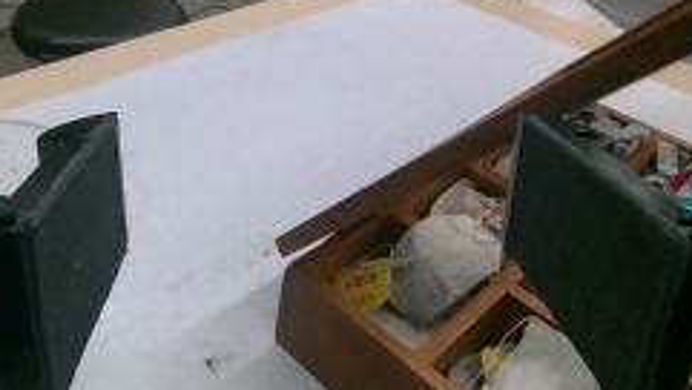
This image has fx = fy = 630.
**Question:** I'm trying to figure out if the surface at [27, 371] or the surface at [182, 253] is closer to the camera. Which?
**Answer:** the surface at [27, 371]

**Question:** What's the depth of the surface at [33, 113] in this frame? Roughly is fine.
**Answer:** 40 cm

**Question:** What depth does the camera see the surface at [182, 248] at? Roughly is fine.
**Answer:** 33 cm

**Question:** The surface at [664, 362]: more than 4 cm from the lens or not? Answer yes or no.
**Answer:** yes

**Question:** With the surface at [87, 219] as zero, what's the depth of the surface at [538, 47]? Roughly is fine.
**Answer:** 52 cm

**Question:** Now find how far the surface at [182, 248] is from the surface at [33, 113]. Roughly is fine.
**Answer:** 17 cm

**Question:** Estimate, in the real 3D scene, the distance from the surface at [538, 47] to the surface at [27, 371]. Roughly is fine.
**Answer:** 60 cm

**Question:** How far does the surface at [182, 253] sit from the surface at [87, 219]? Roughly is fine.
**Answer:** 25 cm

